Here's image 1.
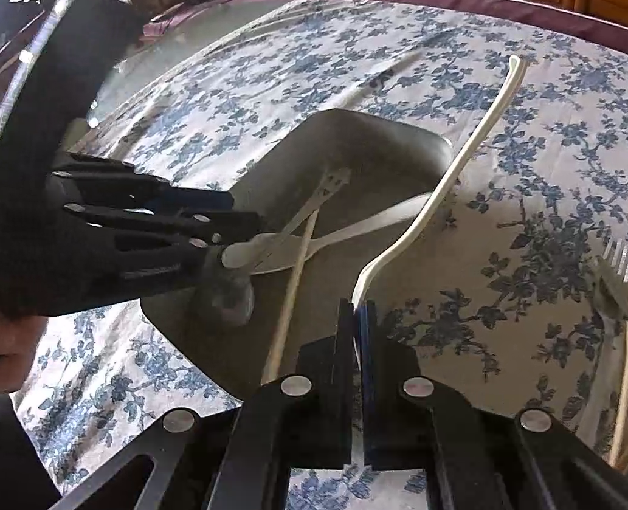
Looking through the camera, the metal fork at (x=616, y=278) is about 198 mm away.
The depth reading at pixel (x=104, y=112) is 530 mm.
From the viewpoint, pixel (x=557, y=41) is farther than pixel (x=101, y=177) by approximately 236 mm.
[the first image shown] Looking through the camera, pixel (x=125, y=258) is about 116 mm away.
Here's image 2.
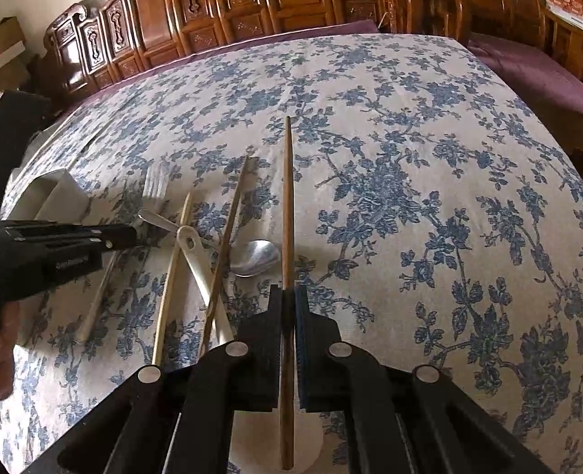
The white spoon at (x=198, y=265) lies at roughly 185 mm from the camera.
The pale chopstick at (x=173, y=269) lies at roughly 193 mm from the camera.
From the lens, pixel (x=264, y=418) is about 126 mm away.
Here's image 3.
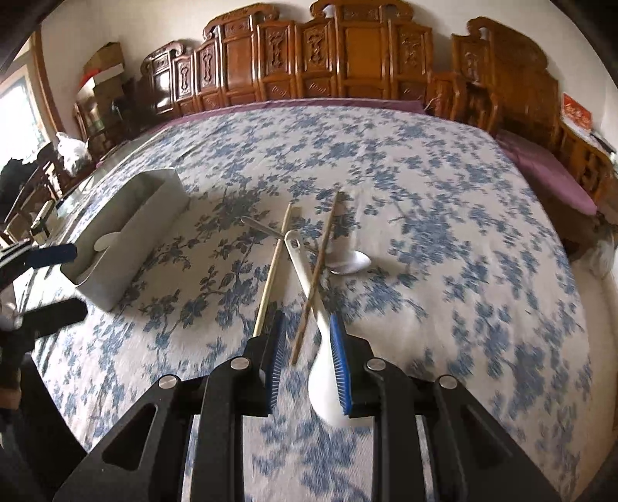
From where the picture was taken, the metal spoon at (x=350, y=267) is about 210 mm away.
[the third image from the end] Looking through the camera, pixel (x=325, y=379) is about 90 mm away.
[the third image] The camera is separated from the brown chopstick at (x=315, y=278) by 204 mm.
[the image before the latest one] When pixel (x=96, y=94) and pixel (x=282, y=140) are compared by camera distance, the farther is pixel (x=96, y=94).
